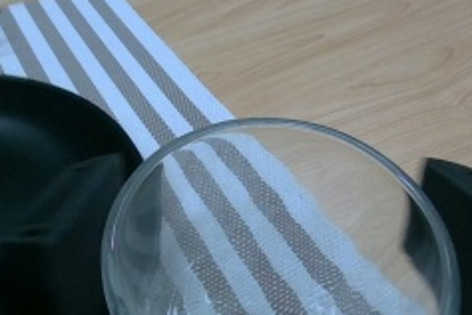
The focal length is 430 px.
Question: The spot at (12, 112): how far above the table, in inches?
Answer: 0.7 in

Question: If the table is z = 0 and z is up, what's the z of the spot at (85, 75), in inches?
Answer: 0.0 in

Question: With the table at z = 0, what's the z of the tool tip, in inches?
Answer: 3.4 in

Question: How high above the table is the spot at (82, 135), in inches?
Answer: 0.8 in

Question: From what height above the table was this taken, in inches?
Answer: 7.0 in

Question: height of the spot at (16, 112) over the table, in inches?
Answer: 0.7 in

